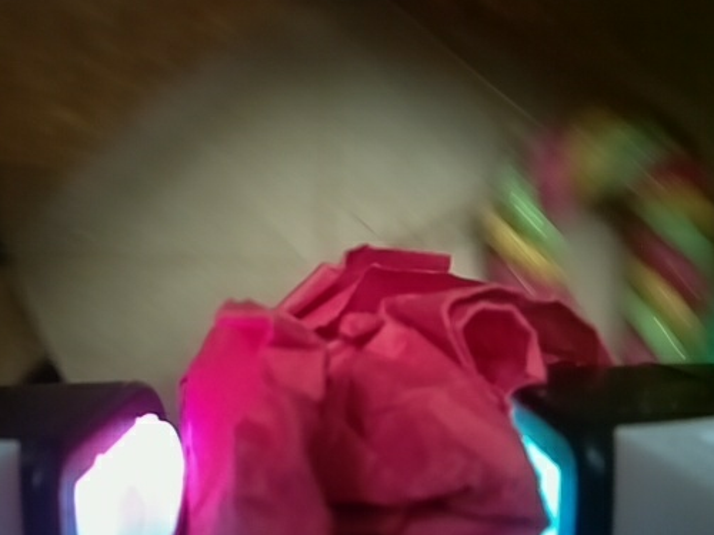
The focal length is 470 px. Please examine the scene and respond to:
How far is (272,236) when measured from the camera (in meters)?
0.14

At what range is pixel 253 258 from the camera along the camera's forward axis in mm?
140

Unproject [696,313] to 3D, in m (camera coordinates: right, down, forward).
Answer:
(0.078, 0.011, 0.112)

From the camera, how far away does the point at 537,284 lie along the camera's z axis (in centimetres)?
12.1

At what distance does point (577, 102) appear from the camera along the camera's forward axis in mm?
129

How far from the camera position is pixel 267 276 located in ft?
0.45

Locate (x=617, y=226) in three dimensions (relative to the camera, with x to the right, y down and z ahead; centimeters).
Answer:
(6.4, -1.0, 12.0)

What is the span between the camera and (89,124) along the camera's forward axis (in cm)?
14.5

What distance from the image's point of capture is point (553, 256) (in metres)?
0.12

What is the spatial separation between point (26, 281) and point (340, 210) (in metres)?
0.11

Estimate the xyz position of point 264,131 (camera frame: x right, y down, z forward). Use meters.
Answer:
(-0.029, -0.043, 0.145)

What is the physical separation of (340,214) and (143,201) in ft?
0.21

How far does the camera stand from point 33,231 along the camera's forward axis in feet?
0.47

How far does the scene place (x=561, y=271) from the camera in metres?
0.12
